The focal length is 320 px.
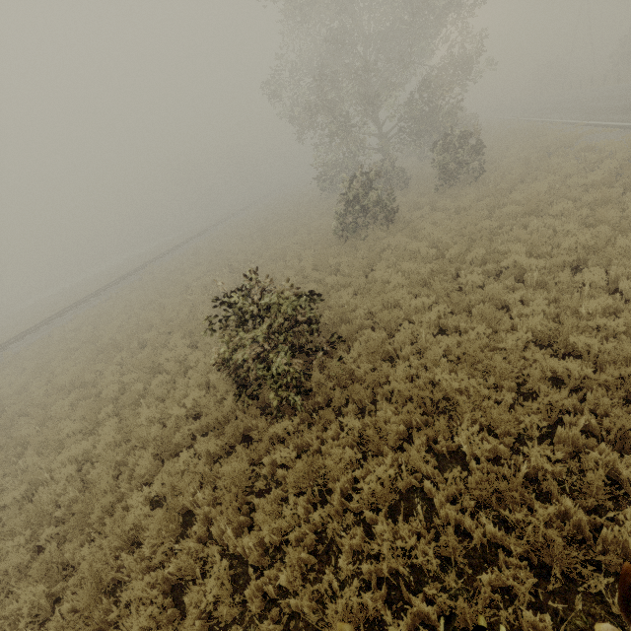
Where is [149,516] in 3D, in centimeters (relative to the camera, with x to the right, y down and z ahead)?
(-318, 384, 604)

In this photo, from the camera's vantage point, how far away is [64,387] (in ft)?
41.9

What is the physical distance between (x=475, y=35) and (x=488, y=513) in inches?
1181

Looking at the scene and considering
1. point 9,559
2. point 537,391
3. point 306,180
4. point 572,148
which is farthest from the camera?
point 306,180

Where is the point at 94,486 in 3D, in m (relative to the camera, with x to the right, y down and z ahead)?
(-4.86, 3.76, 6.93)

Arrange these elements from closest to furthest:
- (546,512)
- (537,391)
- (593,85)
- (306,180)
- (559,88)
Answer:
(546,512) → (537,391) → (593,85) → (559,88) → (306,180)

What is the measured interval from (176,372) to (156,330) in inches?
199

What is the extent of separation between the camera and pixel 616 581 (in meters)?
3.32

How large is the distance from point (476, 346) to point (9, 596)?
9.72 meters

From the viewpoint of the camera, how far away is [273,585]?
4.26 meters

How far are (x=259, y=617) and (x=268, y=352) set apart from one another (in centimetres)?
410

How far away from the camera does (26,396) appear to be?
42.5 feet

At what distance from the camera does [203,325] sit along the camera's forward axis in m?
13.1

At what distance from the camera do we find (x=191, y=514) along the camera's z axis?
5871mm

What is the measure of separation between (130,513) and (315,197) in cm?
3424

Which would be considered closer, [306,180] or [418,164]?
[418,164]

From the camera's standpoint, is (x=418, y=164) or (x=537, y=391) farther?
(x=418, y=164)

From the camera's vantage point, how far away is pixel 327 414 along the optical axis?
6.15 metres

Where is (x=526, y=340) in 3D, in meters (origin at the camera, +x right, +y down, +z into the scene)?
(4.01, 0.48, 5.98)

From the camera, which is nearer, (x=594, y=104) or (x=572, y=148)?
(x=572, y=148)

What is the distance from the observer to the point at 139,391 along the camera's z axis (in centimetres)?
1027
